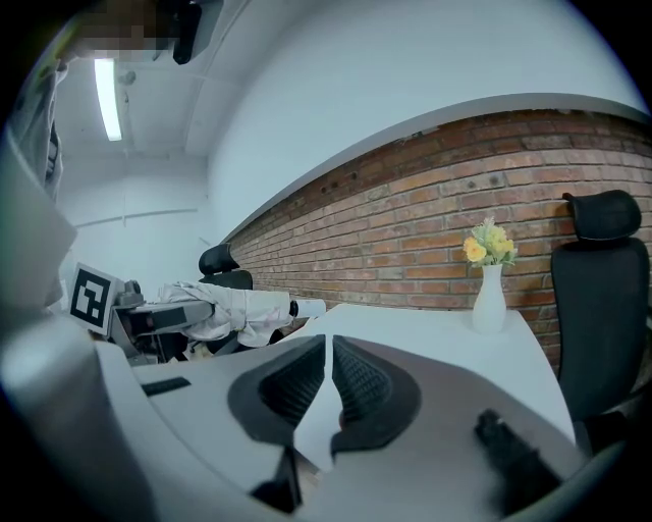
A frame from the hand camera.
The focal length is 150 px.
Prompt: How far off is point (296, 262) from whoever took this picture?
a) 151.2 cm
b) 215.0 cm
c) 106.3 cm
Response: c

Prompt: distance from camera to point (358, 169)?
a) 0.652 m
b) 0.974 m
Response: a

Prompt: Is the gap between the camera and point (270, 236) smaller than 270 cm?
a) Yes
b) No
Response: a

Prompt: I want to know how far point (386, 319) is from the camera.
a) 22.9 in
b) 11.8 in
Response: a

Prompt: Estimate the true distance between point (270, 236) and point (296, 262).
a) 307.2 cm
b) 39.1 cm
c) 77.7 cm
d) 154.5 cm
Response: b

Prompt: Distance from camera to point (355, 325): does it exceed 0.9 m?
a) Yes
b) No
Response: b

